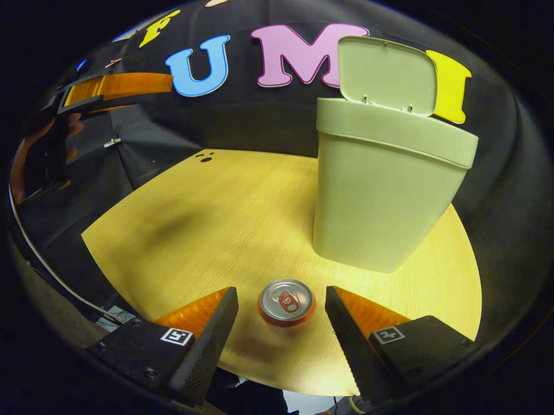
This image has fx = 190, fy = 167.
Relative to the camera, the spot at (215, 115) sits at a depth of 63.9 centimetres.
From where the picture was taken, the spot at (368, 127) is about 14.9 centimetres away.
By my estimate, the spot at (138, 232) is 40.0 centimetres from the camera.
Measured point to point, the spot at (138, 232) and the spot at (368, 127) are 56.1 centimetres apart.
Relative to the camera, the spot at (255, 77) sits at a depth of 45.3 centimetres.
